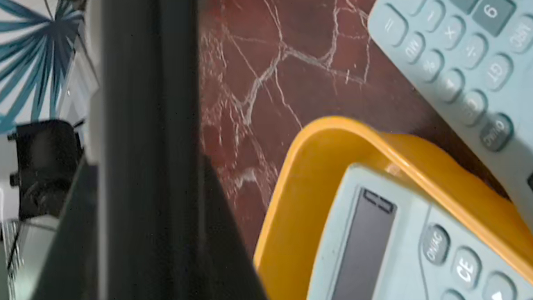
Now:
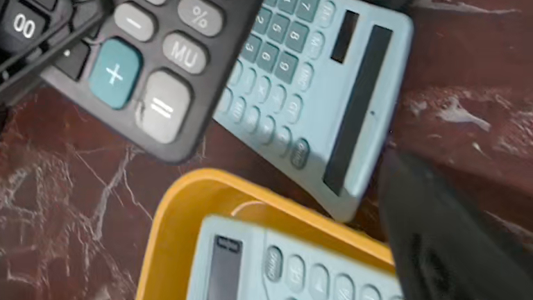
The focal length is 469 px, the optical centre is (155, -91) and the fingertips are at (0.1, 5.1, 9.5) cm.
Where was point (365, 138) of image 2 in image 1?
out of view
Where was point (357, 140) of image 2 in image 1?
out of view
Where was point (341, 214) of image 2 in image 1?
out of view
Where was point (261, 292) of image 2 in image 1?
[415, 267]
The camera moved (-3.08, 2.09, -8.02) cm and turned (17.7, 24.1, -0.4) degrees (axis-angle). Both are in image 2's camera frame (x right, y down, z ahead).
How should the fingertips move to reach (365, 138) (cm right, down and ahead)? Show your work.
In image 1: out of view, so can't triangulate
Estimated depth ≈ 27.2 cm
Right of the camera ≈ 12.2 cm
Down from the camera ≈ 12.4 cm
From the fingertips = (right, down, depth) − fingertips = (12.2, 12.4, 27.2) − (0.1, 5.1, 9.5) = (12.1, 7.3, 17.7) cm
Between the fingers? no
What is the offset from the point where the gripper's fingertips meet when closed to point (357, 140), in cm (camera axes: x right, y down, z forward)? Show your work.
In image 1: out of view, so can't triangulate
Estimated depth ≈ 27.7 cm
Right of the camera ≈ 12.0 cm
Down from the camera ≈ 12.8 cm
From the fingertips = (right, down, depth) − fingertips = (12.0, 12.8, 27.7) − (0.1, 5.1, 9.5) = (11.9, 7.7, 18.2) cm
Between the fingers? no
